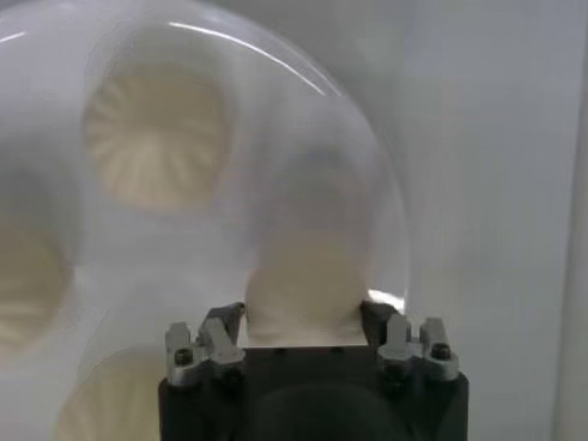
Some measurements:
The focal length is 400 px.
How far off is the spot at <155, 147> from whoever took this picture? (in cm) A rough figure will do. about 20 centimeters
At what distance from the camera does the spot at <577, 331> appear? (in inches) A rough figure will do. about 13 inches
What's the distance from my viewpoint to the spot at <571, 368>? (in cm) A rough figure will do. about 32 centimeters
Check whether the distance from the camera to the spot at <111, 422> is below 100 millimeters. no
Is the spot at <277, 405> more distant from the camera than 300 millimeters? no
